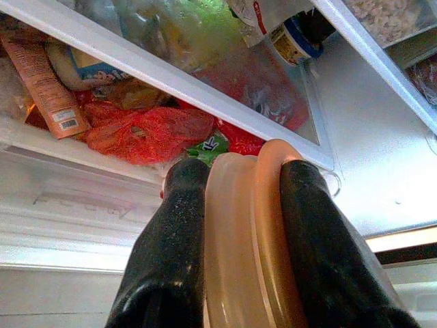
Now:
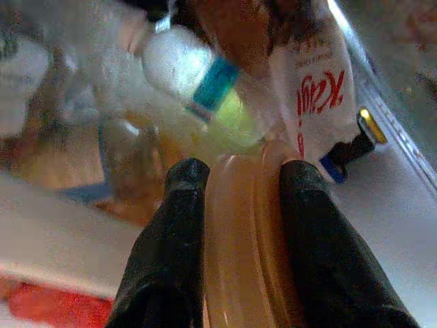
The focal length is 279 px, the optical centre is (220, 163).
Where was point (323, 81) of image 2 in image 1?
out of view
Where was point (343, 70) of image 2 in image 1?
out of view
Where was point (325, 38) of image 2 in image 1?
out of view
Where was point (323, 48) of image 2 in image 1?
out of view
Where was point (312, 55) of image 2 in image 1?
out of view
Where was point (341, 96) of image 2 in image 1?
out of view
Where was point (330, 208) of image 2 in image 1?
on the gripper
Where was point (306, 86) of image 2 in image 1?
out of view
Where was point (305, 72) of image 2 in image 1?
out of view
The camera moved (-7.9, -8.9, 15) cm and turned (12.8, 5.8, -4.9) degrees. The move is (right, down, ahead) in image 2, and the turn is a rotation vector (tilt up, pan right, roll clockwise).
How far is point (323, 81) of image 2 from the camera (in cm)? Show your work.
Same point in image 1: out of view, so can't triangulate
Estimated depth: about 28.1 cm
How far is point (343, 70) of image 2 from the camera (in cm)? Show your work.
Same point in image 1: out of view, so can't triangulate
Estimated depth: about 29.0 cm
